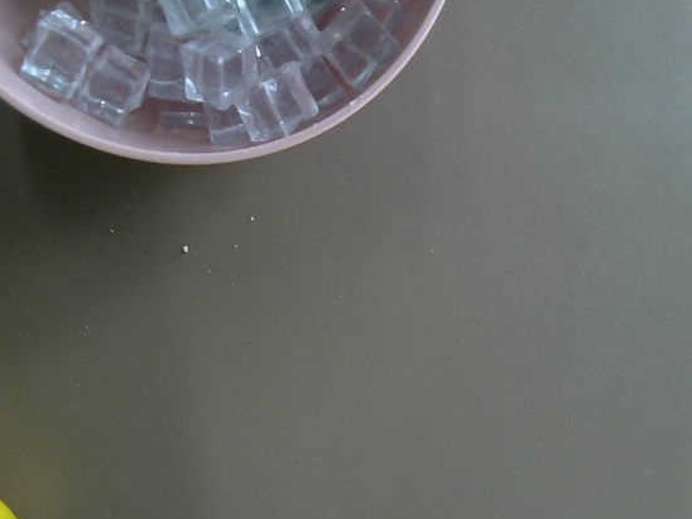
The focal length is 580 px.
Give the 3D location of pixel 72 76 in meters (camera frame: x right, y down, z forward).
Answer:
(-0.107, -0.071, 0.227)

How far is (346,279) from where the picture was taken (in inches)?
12.18

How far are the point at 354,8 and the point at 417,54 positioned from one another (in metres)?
0.09

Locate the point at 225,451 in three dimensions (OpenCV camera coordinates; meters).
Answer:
(-0.064, 0.102, 0.307)

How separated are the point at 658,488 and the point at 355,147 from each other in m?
0.26

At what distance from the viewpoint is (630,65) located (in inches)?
12.58

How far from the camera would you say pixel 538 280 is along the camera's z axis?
1.052 ft

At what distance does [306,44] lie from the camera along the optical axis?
0.751 feet

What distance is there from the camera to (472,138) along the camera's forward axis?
31.3 cm

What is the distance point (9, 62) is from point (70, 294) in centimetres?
12.0

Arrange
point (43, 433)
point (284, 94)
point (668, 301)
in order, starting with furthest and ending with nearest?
point (668, 301), point (43, 433), point (284, 94)

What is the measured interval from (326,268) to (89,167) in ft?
0.43

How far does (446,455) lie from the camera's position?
1.051ft

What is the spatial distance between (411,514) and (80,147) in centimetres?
26.2

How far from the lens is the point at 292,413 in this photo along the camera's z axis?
31.0 centimetres

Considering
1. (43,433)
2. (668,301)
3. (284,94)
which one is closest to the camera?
(284,94)

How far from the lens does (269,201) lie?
303 mm

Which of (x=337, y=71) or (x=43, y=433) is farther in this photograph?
(x=43, y=433)

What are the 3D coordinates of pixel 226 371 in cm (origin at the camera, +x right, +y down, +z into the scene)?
(-6.3, 5.9, 30.5)

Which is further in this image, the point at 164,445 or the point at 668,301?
the point at 668,301

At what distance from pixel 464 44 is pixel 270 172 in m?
0.12

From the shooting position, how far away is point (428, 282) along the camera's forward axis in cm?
31.4
